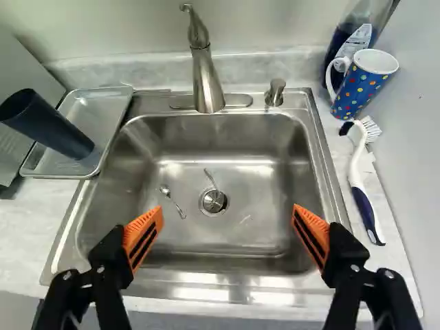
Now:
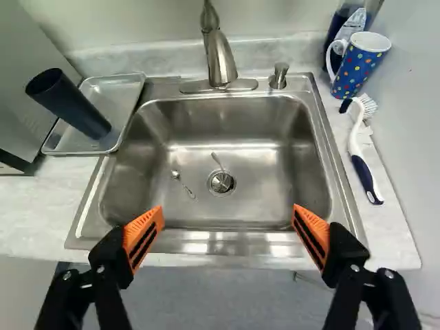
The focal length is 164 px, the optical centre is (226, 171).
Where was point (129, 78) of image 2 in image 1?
[116, 90]
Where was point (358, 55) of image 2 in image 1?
[361, 76]
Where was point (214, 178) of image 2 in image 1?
[207, 196]
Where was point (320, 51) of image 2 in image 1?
[320, 66]
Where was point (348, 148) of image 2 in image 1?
[348, 176]
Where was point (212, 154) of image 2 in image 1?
[205, 170]
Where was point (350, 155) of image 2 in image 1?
[350, 186]
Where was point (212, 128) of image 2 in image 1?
[204, 143]
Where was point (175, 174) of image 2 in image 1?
[165, 191]
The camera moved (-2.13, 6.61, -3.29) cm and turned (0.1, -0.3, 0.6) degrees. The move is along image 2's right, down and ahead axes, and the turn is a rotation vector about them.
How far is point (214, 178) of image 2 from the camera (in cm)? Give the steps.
Match in image 1: (207, 196)
Lens distortion: small
Corrected for the turn = (207, 196) rotated by (-0.1, 0.3, -0.6) degrees = (208, 196)
Parallax in y = 196 - 178 = 18 px
Pixels from centre = 196 - 171 = 25 px
Depth = (focal length · move down - pixels from centre · move ahead) / parallax = (164 · 6.61 - 25 · (-3.29)) / 18 = (1084.04 - (-82.25)) / 18 = 1166.29 / 18 = 64.8 cm
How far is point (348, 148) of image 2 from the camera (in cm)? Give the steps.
Match in image 1: (348, 176)
Lens distortion: small
Corrected for the turn = (348, 176) rotated by (-0.1, 0.3, -0.6) degrees = (349, 175)
Parallax in y = 175 - 148 = 27 px
Pixels from centre = 175 - 171 = 4 px
Depth = (focal length · move down - pixels from centre · move ahead) / parallax = (164 · 6.61 - 4 · (-3.29)) / 27 = (1084.04 - (-13.16)) / 27 = 1097.2 / 27 = 40.6 cm
